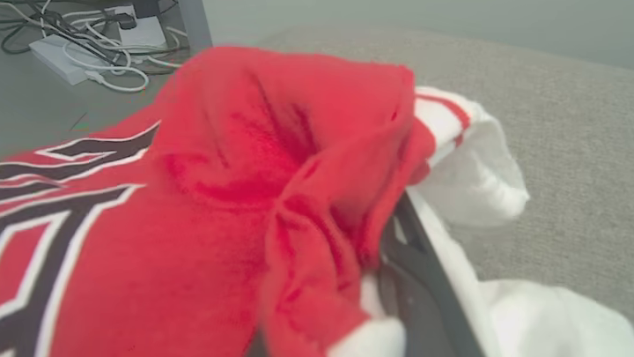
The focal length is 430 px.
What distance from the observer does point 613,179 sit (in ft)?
0.661

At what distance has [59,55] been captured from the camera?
1.043m

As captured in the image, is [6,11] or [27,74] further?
[6,11]

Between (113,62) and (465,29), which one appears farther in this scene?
(113,62)

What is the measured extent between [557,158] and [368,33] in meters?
0.195

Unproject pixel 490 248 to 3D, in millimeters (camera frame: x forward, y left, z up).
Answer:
(180, -74, -30)

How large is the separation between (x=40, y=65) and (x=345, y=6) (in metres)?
0.786

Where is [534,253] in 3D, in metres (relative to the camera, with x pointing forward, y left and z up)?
(0.176, -0.093, -0.032)

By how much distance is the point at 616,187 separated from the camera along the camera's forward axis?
198 mm

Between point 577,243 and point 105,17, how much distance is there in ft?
4.074

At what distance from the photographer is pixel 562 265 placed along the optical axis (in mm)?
170

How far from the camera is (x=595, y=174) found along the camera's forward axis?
0.673 feet

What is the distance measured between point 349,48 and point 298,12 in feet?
1.351

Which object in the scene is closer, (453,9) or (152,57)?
(453,9)

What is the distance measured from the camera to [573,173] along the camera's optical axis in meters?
0.207

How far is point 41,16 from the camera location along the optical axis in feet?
3.757

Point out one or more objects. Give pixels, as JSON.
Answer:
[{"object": "red-and-white garment", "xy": [72, 278]}]

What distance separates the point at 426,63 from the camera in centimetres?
30.2
